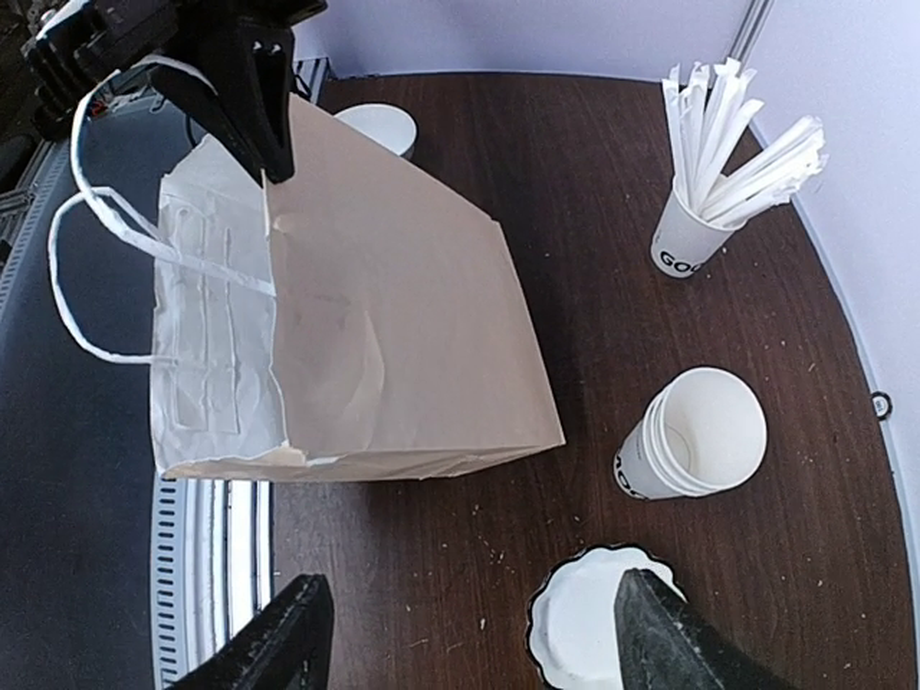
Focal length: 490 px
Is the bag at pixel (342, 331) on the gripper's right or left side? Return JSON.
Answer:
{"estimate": "left"}
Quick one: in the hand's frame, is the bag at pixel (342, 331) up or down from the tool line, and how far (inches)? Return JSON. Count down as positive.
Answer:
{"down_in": -0.3}
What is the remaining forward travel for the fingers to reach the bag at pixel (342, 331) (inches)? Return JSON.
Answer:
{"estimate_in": 5.2}
